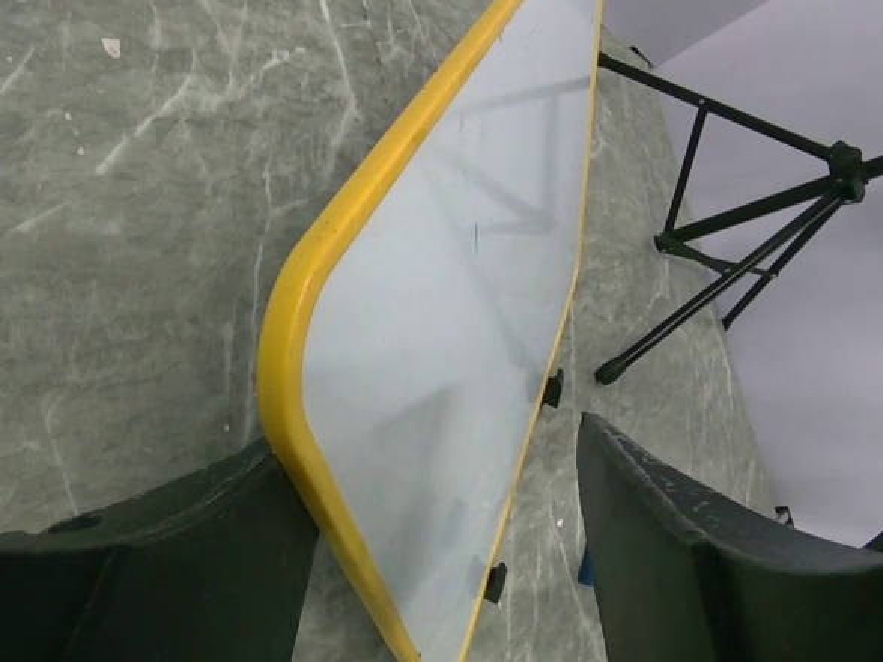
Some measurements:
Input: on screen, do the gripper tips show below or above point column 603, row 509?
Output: above
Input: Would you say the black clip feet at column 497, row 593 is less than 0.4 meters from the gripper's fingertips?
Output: yes
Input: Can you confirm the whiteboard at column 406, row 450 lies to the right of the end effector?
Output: no
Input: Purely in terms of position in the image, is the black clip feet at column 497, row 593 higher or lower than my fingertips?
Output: lower
